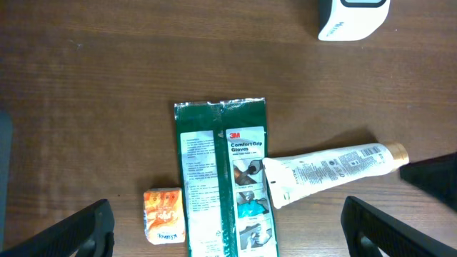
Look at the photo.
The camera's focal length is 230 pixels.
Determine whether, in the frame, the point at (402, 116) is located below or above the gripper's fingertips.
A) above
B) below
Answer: A
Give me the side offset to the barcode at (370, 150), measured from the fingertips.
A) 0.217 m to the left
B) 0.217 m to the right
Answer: B
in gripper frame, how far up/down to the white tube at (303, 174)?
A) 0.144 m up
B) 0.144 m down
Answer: B
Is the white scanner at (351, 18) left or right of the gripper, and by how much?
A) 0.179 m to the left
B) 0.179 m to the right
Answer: B
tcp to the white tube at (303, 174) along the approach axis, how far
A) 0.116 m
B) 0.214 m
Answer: B
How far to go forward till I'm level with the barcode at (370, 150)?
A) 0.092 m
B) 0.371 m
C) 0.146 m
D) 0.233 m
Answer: D
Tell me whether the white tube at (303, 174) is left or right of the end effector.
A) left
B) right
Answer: B
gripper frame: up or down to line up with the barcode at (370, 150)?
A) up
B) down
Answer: B
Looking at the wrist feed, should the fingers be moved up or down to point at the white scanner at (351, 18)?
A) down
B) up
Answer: B
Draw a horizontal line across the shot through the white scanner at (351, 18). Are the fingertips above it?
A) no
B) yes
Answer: A
